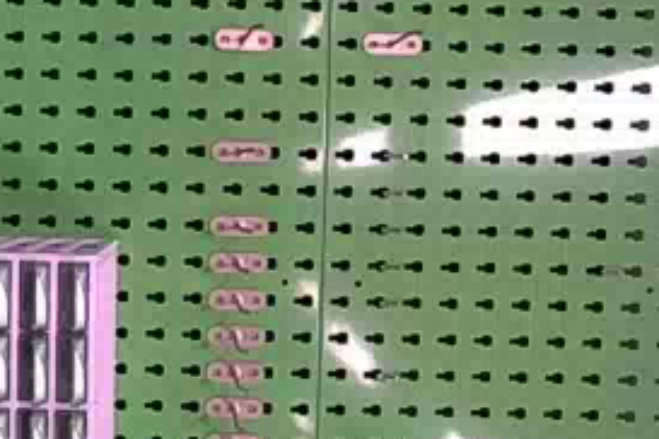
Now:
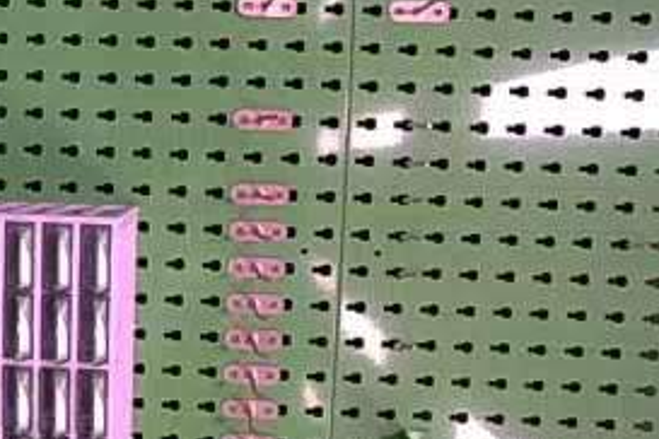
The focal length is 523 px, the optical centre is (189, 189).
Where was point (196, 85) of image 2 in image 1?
[175, 118]
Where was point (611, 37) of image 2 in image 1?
[579, 68]
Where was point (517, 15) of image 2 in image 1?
[488, 48]
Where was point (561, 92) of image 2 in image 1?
[532, 122]
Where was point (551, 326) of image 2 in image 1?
[531, 354]
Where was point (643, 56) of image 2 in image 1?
[609, 87]
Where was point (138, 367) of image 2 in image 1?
[119, 404]
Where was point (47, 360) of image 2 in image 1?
[24, 401]
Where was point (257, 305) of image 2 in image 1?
[238, 337]
